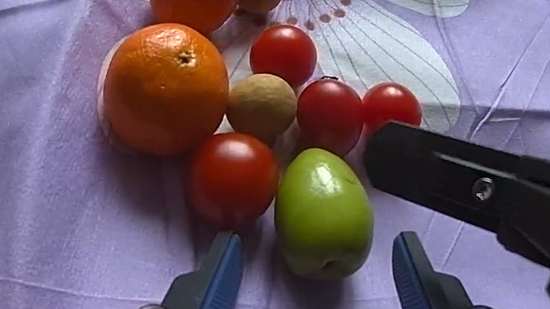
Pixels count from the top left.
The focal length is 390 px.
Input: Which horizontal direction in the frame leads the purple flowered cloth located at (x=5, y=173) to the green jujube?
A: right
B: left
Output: A: right
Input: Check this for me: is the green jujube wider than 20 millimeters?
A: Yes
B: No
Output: A: Yes
